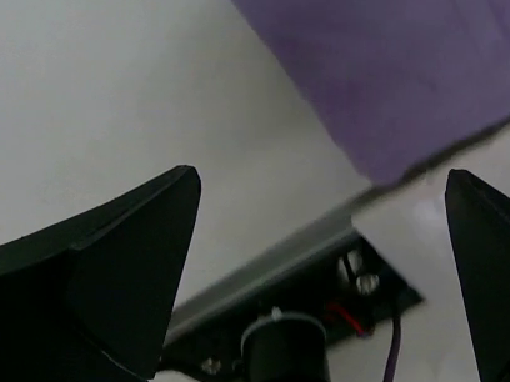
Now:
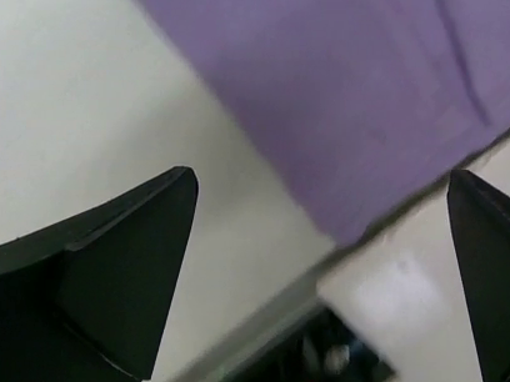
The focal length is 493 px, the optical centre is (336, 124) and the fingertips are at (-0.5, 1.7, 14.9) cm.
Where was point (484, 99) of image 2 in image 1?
out of view
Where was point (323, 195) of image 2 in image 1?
[363, 139]
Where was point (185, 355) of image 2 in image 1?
[226, 264]
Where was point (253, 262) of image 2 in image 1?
[294, 191]
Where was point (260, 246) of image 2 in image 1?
[302, 177]
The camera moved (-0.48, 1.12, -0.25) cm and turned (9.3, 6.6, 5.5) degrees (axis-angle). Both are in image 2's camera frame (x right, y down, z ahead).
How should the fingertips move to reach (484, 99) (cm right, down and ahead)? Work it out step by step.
Match in image 1: out of view, so can't triangulate
Depth by eye ≈ 30.5 cm
Right of the camera = (x - centre x) × depth / focal length = (484 - 336) × 30.5 / 493 = 9.2 cm
Down from the camera = (y - centre y) × depth / focal length = (99 - 124) × 30.5 / 493 = -1.5 cm
From the fingertips = (right, down, depth) - fingertips = (9.2, -1.5, 30.5) - (-0.5, 1.7, 14.9) = (9.7, -3.2, 15.6) cm
Would closing now pinch that exact spot? no
